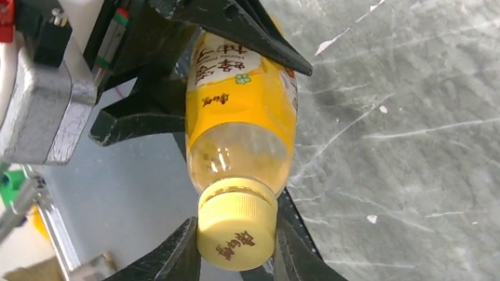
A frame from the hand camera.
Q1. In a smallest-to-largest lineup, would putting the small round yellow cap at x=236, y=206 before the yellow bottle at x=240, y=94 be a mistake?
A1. no

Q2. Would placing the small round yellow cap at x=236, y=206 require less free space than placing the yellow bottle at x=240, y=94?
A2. yes

